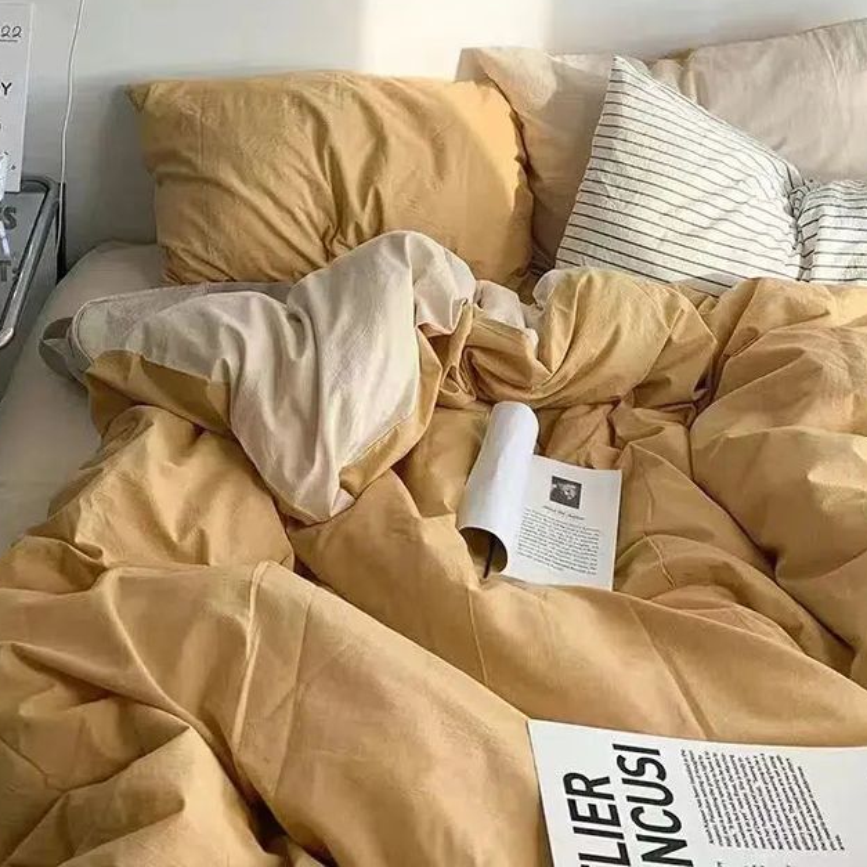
The depth of the yellow pillow at (x=332, y=172) is 292 centimetres.
The depth of the striped pillow at (x=679, y=194) is 289 centimetres.
The depth of the open magazine at (x=539, y=508) is 251 centimetres.
The depth of the beige pillow at (x=741, y=86) is 306 centimetres.
The depth of pixel (x=521, y=252) is 302 centimetres.
The depth of pixel (x=495, y=610) is 224 centimetres.
